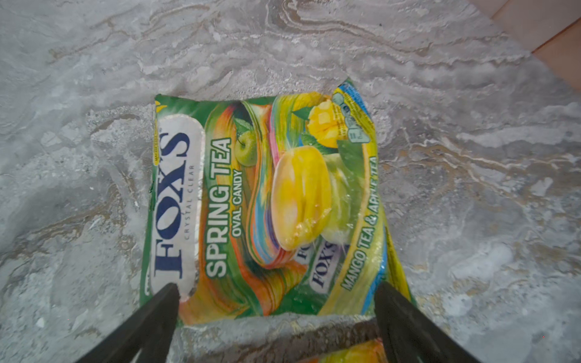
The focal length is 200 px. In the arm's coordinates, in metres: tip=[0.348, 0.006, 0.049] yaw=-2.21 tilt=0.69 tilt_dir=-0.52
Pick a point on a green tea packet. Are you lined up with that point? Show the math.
Green tea packet: pixel (260, 204)
Where the gripper would land if lowered vertically: (275, 288)
Error right in the picture ≈ -0.006 m
Error up in the picture ≈ 0.039 m
Picture right, in the arm's axes = (cos(yaw), sin(yaw)) = (cos(-2.21), sin(-2.21)) = (-0.597, -0.803)
Picture up, in the arm's axes = (-sin(yaw), cos(yaw)) = (0.803, -0.597)
Move = error right × picture right + error up × picture up = -0.006 × (-0.597, -0.803) + 0.039 × (0.803, -0.597) = (0.035, -0.018) m
Target = tip + move = (0.348, 0.006) + (0.035, -0.018) = (0.383, -0.012) m
Length of the move = √(0.035² + (-0.018)²) = 0.039 m
Lined up (within 0.02 m)? 0.039 ≥ 0.02, so no
